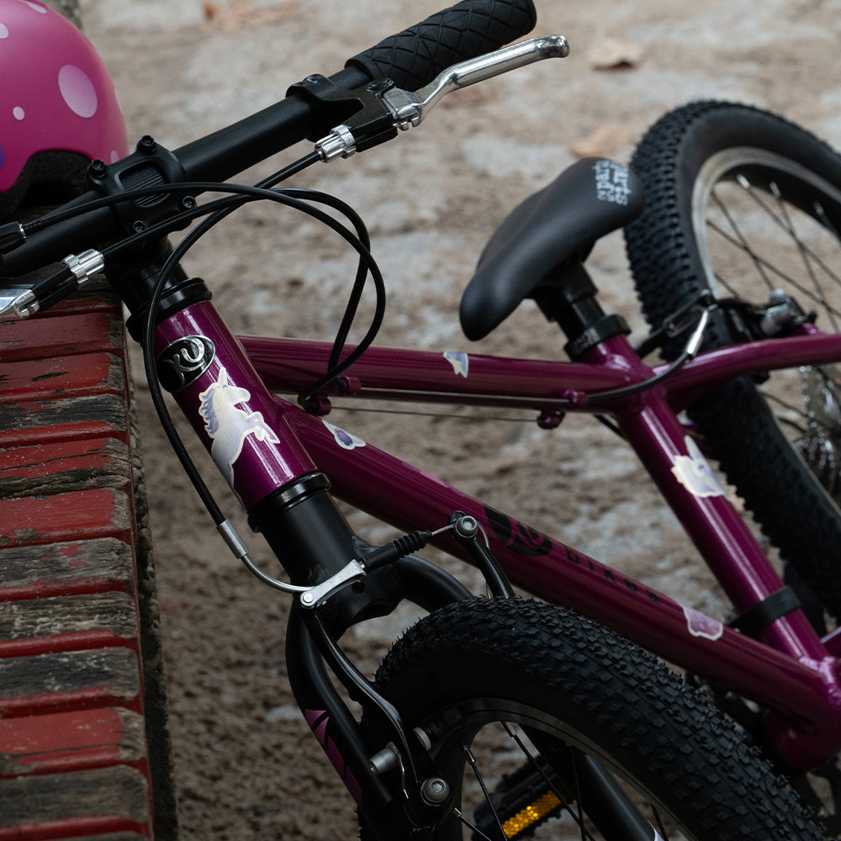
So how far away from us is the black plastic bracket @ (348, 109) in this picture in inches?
About 30.5 in
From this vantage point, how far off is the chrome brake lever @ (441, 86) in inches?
About 30.9 in
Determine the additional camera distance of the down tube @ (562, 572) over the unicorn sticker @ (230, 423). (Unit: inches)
About 6.3 in
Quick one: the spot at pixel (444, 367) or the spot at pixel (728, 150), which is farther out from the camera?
The spot at pixel (728, 150)
